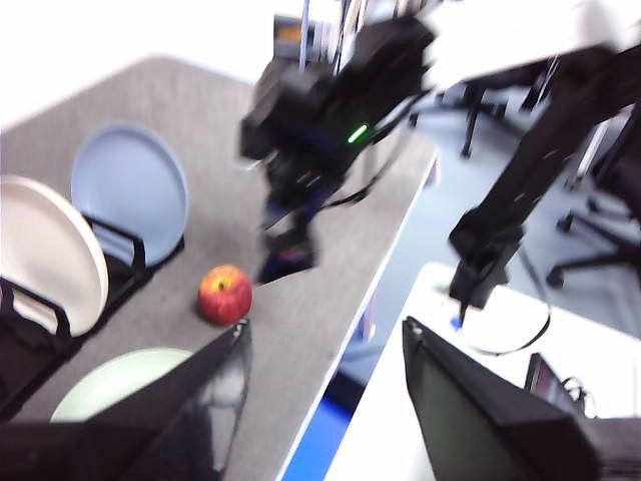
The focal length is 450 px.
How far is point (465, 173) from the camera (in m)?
2.394
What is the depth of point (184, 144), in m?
0.909
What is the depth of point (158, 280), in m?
0.672
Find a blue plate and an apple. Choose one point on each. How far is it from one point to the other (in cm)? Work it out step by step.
Blue plate: at (127, 175), depth ≈ 66.2 cm
Apple: at (225, 286), depth ≈ 60.0 cm
Offset across the image ≈ 21.9 cm
Depth offset = 66.2 − 60.0 = 6.2 cm
Straight-line distance = √(offset across the image² + depth offset²) = √(21.9² + 6.2²) = 22.8 cm
